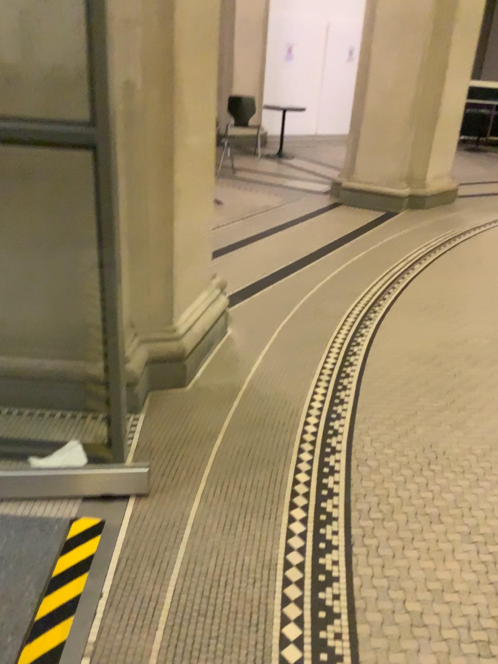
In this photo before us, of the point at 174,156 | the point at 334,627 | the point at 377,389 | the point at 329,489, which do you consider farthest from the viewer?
the point at 377,389

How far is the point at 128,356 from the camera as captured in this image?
7.07 feet

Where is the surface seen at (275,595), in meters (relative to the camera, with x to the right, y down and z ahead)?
(0.07, 0.74, 1.63)

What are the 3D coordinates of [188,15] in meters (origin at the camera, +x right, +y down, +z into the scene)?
(-0.23, -1.22, 2.20)

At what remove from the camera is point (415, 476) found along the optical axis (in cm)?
214

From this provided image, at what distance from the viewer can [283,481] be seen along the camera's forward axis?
207 centimetres

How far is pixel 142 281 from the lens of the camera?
244 centimetres

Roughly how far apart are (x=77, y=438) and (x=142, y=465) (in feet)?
1.01

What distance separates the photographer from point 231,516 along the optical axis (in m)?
1.89

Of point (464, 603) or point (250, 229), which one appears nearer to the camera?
point (464, 603)

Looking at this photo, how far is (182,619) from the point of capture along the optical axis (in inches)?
60.8

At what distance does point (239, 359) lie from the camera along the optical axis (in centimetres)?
287

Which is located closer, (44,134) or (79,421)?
(44,134)

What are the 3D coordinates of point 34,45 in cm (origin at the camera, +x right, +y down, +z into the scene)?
(-71, -95, 189)

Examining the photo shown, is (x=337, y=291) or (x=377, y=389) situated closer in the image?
(x=377, y=389)

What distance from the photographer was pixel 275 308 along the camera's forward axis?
138 inches

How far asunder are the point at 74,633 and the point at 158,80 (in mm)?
1863

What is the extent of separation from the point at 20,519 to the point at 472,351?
235cm

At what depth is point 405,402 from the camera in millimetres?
2594

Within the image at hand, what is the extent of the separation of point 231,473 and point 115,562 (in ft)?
1.77

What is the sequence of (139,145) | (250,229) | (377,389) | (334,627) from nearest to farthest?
(334,627)
(139,145)
(377,389)
(250,229)

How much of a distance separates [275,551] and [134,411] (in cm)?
73

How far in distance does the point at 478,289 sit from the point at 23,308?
118 inches
